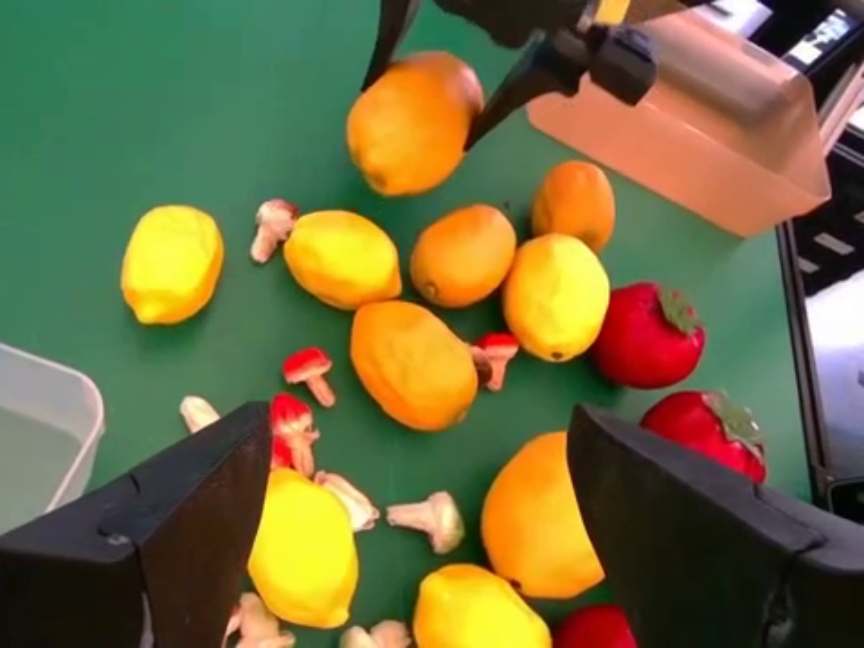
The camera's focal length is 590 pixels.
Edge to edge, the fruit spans 9 cm.
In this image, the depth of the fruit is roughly 31 cm.
